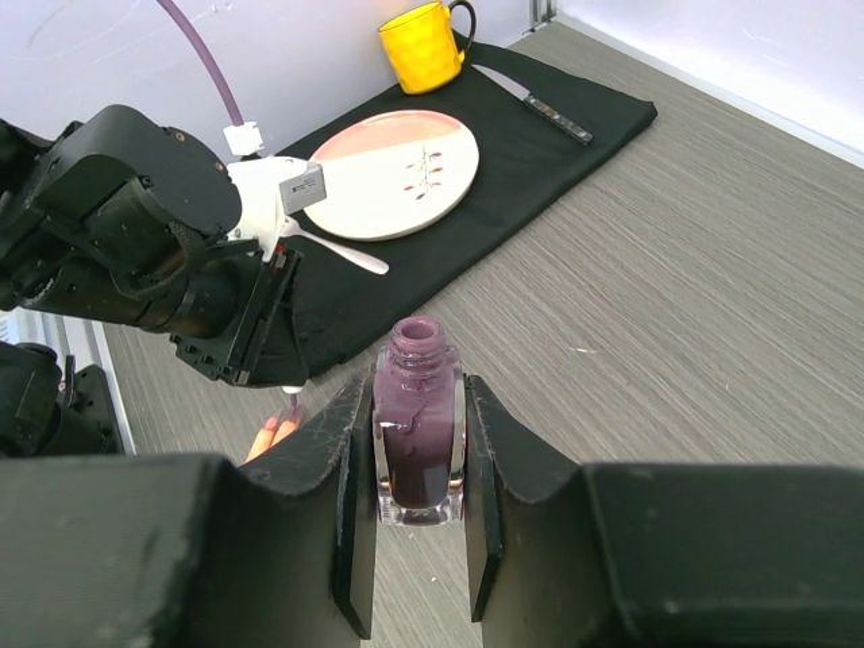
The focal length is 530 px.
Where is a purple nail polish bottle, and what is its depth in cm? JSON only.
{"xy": [419, 424], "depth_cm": 11.4}
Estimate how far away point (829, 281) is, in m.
0.431
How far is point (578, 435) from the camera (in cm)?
40.4
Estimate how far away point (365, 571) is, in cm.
10.4
